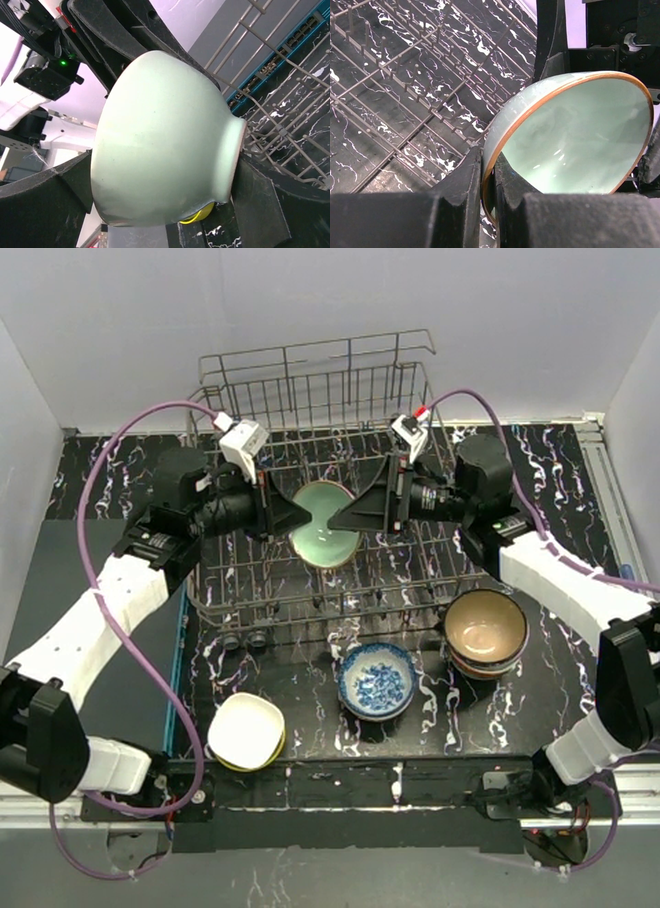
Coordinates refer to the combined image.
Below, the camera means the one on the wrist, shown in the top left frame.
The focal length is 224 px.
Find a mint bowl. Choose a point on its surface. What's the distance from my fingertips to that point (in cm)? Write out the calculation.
Where the fingertips would meet: pixel (162, 153), depth ≈ 14.9 cm
Mint bowl: pixel (162, 140), depth ≈ 10.4 cm
Forward = object depth − fingertip depth = 10.4 − 14.9 = -4.5 cm
Right of the fingertips ≈ 0.2 cm
Down from the fingertips ≈ -1.1 cm
Straight-line distance = √(forward² + right² + down²) = √((-4.5)² + 0.2² + (-1.1)²) = 4.6 cm
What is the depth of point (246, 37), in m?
0.485
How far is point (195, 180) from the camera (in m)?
0.112
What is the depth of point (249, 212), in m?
0.105
